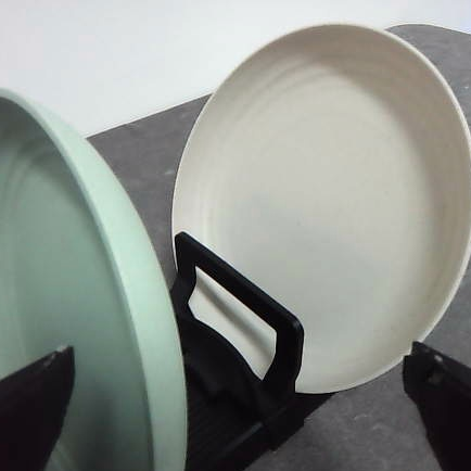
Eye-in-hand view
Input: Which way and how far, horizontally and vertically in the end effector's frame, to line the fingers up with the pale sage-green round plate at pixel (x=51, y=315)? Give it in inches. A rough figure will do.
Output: 3 inches to the left / 1 inch down
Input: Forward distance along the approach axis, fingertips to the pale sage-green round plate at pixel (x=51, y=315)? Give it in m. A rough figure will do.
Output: 0.08 metres
